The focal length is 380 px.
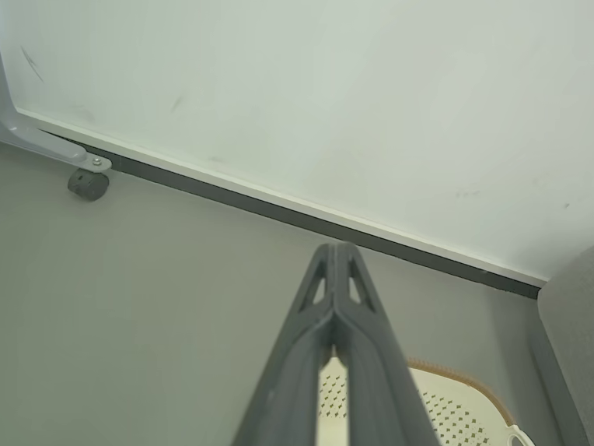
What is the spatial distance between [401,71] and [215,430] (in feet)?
1.970

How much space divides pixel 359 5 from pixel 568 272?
0.579 meters

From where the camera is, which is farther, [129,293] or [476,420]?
[129,293]

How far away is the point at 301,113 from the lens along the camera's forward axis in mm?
672

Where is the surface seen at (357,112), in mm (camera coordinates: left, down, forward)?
(-107, -193, 655)

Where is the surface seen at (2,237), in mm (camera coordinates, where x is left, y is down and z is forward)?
(464, 24, 619)

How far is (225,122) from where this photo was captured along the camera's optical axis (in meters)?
0.706

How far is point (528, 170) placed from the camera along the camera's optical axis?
663 millimetres

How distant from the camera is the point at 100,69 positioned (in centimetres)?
68.1

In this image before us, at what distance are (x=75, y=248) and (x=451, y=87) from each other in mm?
672

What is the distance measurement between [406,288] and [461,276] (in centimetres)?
16.3

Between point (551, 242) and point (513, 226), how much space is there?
0.099 m

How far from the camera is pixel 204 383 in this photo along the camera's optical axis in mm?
535

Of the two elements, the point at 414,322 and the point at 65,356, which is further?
the point at 414,322

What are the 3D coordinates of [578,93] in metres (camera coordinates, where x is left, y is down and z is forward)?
(-0.460, -0.214, 0.572)

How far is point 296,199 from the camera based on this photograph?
778 millimetres

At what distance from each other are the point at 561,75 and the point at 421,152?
0.249m

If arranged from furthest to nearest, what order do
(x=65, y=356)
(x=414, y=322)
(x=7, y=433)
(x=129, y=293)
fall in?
(x=414, y=322) > (x=129, y=293) > (x=65, y=356) > (x=7, y=433)

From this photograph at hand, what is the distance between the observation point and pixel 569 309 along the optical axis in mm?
592

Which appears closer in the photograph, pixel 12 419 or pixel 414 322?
pixel 12 419

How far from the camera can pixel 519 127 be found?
2.039ft

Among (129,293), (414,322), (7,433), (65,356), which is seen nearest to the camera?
(7,433)

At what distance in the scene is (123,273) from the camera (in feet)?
2.068
